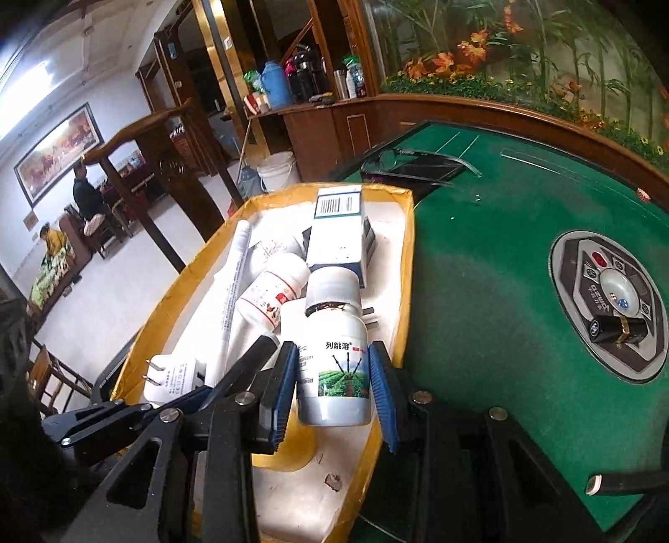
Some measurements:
- point-to-point distance the white bottle at (x=334, y=355)–pixel (x=460, y=301): 125 mm.
- pixel (x=474, y=359) depth: 148 mm.
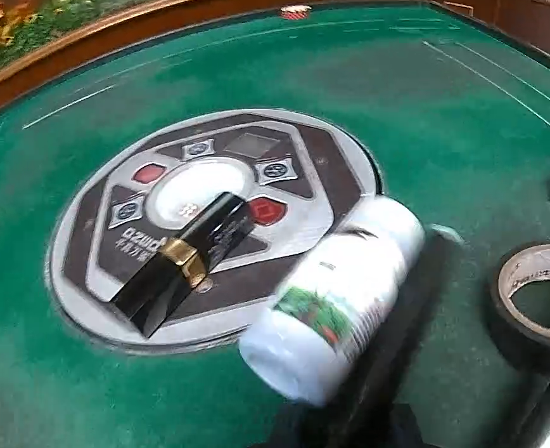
- point-to-point distance the white bottle at (x=334, y=301)–pixel (x=61, y=341): 135 mm.
- pixel (x=414, y=327) depth: 120 mm.
